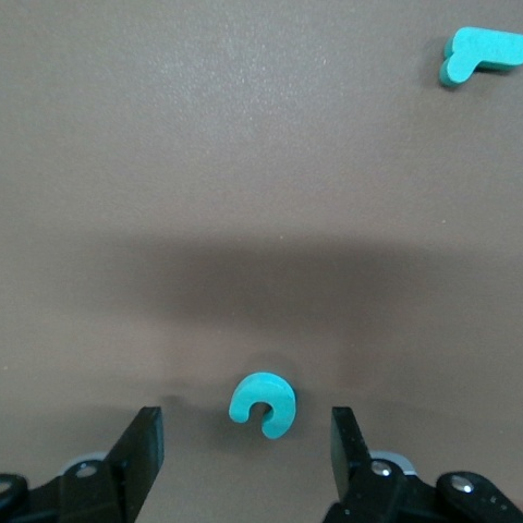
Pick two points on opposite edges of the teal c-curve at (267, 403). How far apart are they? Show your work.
Real size ≈ 2.5 cm
Endpoints: (236, 388), (295, 417)
Size in pixels = √((295 − 236)² + (417 − 388)²) = 66 px
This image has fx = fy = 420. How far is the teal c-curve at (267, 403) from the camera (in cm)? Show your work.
Depth = focal length × real size ÷ size in pixels = 420 × 2.5 ÷ 66 = 15.9 cm
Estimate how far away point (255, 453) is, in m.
0.171
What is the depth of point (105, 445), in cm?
17.0
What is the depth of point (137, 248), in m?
0.154
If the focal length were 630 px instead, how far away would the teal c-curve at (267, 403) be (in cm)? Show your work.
Depth = focal length × real size ÷ size in pixels = 630 × 2.5 ÷ 66 = 23.9 cm
